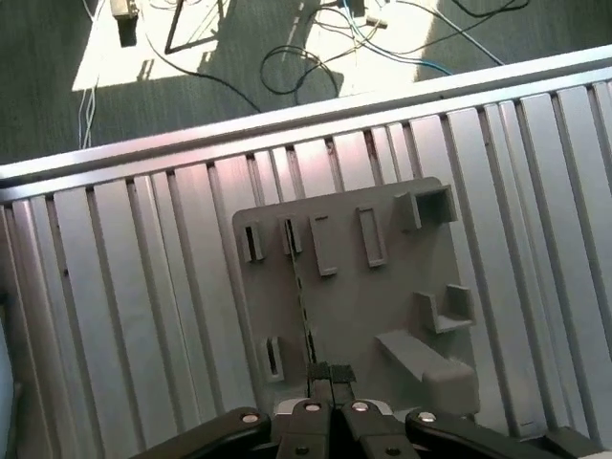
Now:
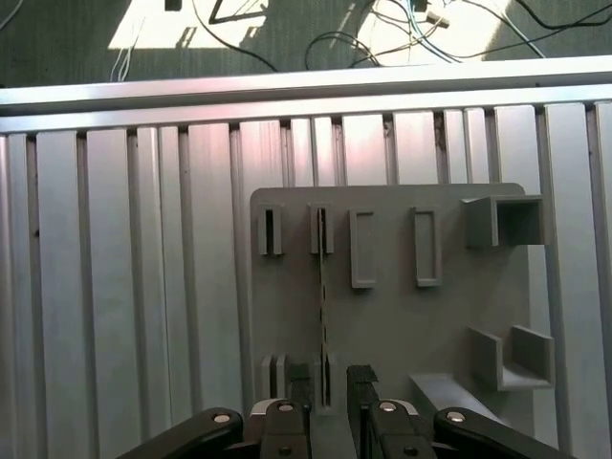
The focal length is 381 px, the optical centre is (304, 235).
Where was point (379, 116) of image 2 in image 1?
[321, 140]
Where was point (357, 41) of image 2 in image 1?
[306, 52]
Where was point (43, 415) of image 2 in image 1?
[95, 416]
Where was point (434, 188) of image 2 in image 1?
[371, 190]
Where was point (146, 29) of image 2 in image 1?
[106, 67]
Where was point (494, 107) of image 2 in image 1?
[409, 120]
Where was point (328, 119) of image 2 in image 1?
[283, 148]
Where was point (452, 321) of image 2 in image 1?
[401, 289]
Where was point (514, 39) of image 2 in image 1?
[449, 31]
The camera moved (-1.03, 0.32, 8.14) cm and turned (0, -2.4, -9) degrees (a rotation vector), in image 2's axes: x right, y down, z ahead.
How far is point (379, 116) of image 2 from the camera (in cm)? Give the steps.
Match in image 1: (321, 140)
Lens distortion: small
Without the rotation = (321, 140) rotated by (0, 2.4, 9) degrees = (352, 145)
Parallax in y = 145 - 116 = 29 px
Pixels from centre = 145 - 235 = -90 px
Depth = (focal length * move down - pixels from centre * move ahead) / parallax = (381 * 0.32 - (-90) * 8.14) / 29 = (121.92 - (-732.6)) / 29 = 854.52 / 29 = 29.5 cm
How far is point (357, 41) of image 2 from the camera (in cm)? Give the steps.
Match in image 1: (306, 52)
Lens distortion: small
Without the rotation = (306, 52) rotated by (0, 2.4, 9) degrees = (351, 55)
Parallax in y = 55 - 41 = 14 px
Pixels from centre = 55 - 235 = -180 px
Depth = (focal length * move down - pixels from centre * move ahead) / parallax = (381 * 0.32 - (-180) * 8.14) / 14 = (121.92 - (-1465.2)) / 14 = 1587.12 / 14 = 113.4 cm
